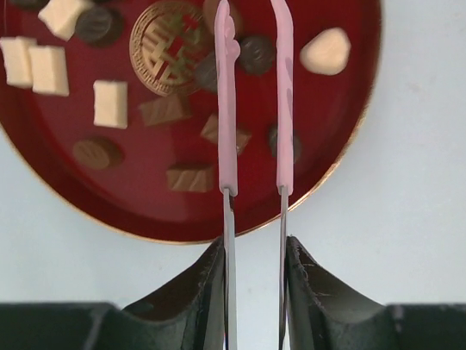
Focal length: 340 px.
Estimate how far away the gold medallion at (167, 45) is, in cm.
26.7
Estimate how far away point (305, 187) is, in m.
0.258
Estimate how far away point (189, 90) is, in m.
0.264
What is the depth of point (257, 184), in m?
0.279
